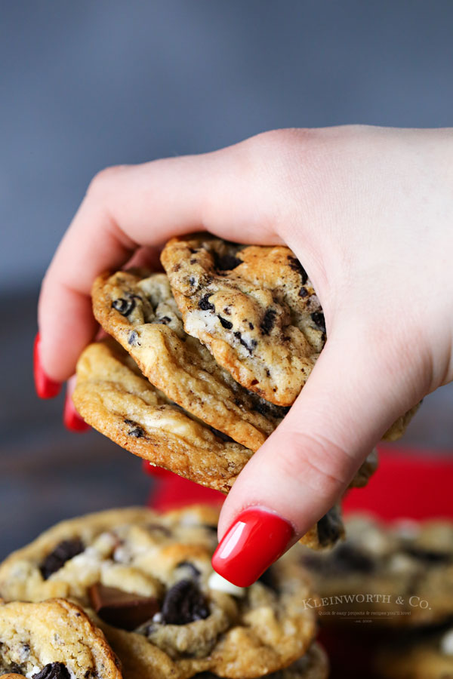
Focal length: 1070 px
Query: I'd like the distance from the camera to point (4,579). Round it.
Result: 0.30 m
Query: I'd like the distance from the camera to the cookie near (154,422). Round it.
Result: 0.25 m
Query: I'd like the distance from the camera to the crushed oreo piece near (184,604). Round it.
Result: 0.29 m
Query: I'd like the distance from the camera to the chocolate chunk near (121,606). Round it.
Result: 0.28 m
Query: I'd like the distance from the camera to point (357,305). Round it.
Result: 0.24 m
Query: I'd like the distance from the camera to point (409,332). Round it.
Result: 0.23 m
